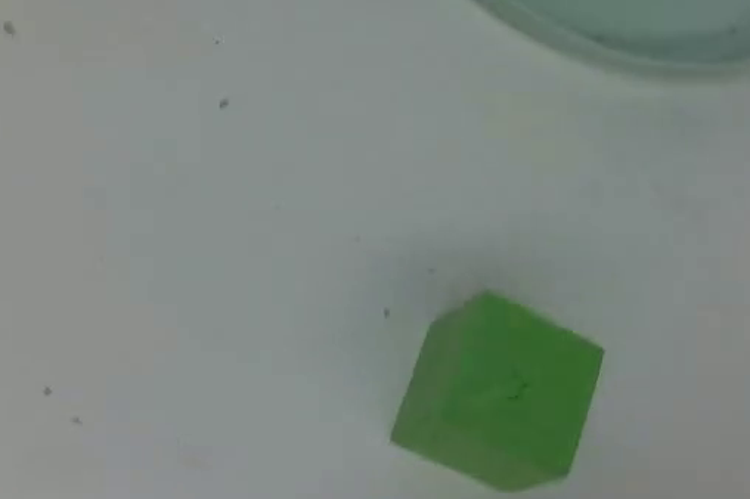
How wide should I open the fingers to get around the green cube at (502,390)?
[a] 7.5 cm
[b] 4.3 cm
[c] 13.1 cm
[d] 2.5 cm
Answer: [b] 4.3 cm
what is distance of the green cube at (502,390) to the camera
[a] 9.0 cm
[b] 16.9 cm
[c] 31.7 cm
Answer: [c] 31.7 cm
